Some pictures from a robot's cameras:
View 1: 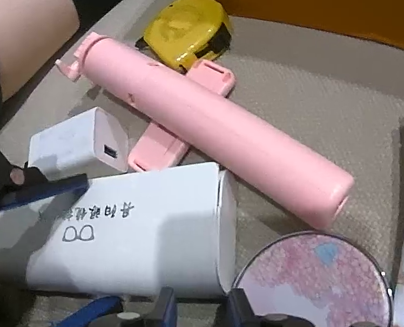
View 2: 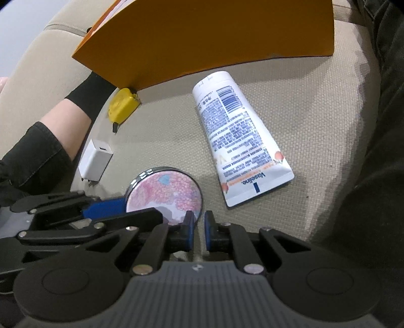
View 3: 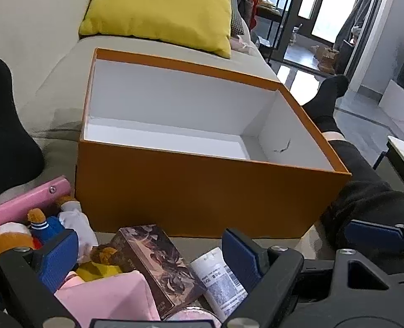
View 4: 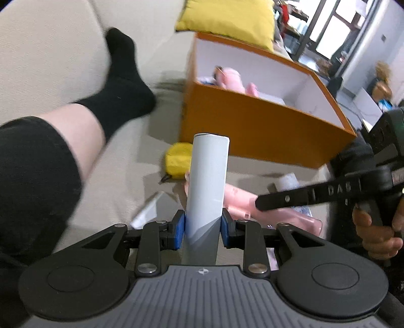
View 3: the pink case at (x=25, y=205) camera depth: 9 inches
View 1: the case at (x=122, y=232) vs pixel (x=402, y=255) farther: The case at (x=122, y=232)
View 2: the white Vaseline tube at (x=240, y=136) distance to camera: 5 inches
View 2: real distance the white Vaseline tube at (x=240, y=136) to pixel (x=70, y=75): 17 inches
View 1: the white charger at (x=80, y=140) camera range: 9 inches
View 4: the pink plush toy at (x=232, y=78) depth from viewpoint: 12 inches
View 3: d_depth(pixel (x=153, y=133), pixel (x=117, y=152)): 9 inches
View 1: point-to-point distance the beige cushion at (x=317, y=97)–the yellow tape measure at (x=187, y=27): 4 inches
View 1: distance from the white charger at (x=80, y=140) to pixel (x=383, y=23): 7 inches
